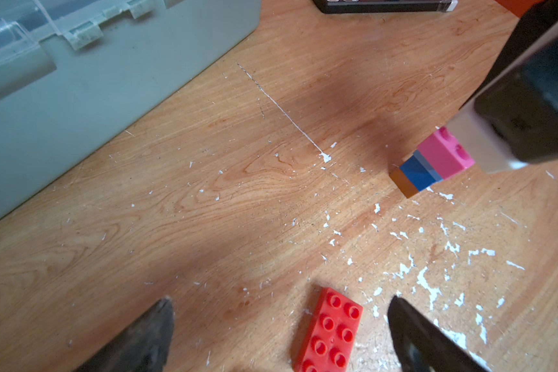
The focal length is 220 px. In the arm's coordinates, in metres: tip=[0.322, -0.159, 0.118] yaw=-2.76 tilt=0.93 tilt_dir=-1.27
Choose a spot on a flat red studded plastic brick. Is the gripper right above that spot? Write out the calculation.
Flat red studded plastic brick: at (329, 336)
Spot straight below the gripper: (266, 305)
Error right in the image ≈ 0.048 m
Error up in the image ≈ -0.020 m
Image right, in the arm's axes = (cos(yaw), sin(yaw)) = (cos(-2.76), sin(-2.76)) = (-0.928, -0.372)
Image up, in the arm's axes = (-sin(yaw), cos(yaw)) = (0.372, -0.928)
Move = error right × image right + error up × image up = 0.048 × (-0.928, -0.372) + (-0.020) × (0.372, -0.928) = (-0.052, 0.001) m
Goal = tip + move = (0.322, -0.159) + (-0.052, 0.001) = (0.270, -0.158) m
Length of the move = √((-0.052)² + 0.001²) = 0.052 m
Lined up (within 0.02 m)? 0.052 ≥ 0.02, so no
